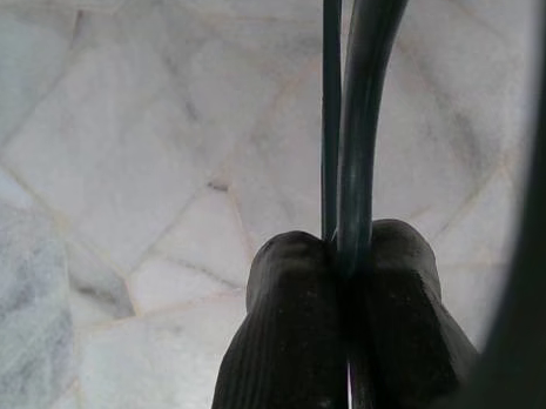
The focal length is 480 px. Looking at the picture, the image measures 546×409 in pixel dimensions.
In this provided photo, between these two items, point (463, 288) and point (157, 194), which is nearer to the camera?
point (463, 288)

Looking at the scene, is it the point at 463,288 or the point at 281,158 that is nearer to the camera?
the point at 463,288

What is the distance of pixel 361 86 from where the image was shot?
3.24 inches

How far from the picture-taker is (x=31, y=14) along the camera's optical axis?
856mm

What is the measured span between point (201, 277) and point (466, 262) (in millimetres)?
385

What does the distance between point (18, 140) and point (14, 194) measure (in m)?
0.092

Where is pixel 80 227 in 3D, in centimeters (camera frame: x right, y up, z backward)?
(-30.7, -3.7, -76.9)

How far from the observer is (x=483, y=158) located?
66.1cm

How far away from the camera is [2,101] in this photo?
0.840 m

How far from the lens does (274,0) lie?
0.755 m

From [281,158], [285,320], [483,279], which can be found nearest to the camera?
[285,320]

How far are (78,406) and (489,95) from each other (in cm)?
77.1

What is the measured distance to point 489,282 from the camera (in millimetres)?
636

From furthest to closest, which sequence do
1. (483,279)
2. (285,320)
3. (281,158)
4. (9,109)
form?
(9,109) > (281,158) > (483,279) > (285,320)

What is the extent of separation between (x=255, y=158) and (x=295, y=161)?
0.201 ft

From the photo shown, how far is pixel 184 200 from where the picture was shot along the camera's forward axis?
73.7 centimetres

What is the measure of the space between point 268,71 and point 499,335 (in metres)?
0.705

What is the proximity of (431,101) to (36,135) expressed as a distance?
637 mm

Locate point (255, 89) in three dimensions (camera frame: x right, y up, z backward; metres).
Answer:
(-0.028, 0.175, -0.739)

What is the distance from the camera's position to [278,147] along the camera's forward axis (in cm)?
71.7

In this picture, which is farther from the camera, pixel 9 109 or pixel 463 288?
pixel 9 109

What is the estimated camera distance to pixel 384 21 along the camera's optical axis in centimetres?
8.0

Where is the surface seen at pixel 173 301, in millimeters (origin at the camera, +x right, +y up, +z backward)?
(-152, -147, -720)
